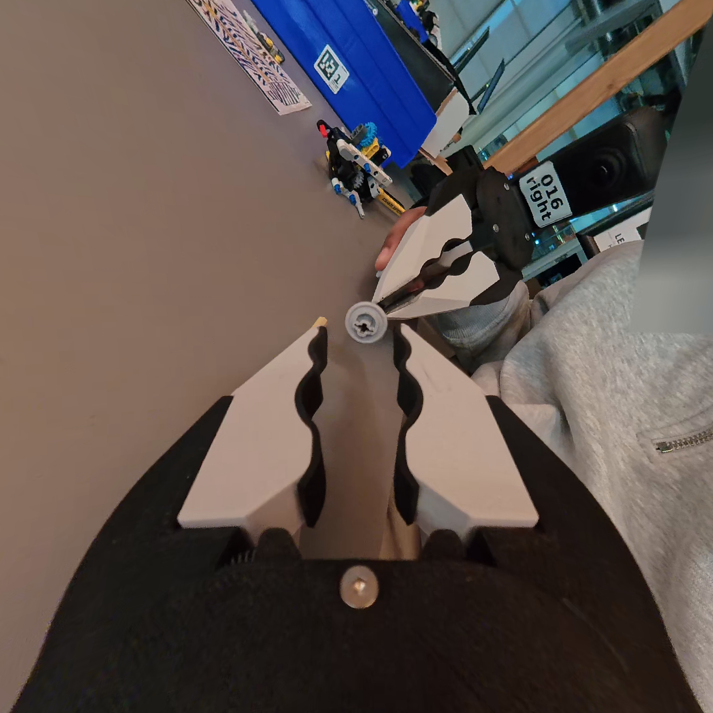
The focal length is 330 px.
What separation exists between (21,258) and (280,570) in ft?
0.450

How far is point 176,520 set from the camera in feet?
0.207

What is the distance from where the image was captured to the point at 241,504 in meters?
0.065

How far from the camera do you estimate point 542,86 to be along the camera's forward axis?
4.969 meters

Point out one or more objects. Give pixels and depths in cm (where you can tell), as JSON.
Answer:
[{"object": "grey wheel", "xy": [366, 323], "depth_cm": 14.7}, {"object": "half-built model", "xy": [354, 165]}]

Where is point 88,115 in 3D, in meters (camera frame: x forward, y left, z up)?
(0.162, 0.127, 0.114)

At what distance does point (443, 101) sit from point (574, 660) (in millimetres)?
598

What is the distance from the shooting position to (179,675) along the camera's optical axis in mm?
41

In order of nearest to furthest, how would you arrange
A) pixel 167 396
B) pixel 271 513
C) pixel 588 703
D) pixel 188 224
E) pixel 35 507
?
pixel 588 703
pixel 271 513
pixel 35 507
pixel 167 396
pixel 188 224

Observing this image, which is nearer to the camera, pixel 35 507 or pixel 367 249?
pixel 35 507

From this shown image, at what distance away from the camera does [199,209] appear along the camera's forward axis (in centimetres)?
18.7

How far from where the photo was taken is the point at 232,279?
0.596 feet

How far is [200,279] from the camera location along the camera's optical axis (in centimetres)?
16.6

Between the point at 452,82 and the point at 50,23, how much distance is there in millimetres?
454

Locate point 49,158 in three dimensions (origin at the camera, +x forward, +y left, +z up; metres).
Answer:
(0.138, 0.124, 0.080)

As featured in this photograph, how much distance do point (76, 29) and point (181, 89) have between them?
5.6 centimetres

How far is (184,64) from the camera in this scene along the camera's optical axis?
0.244 metres

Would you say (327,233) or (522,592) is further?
(327,233)
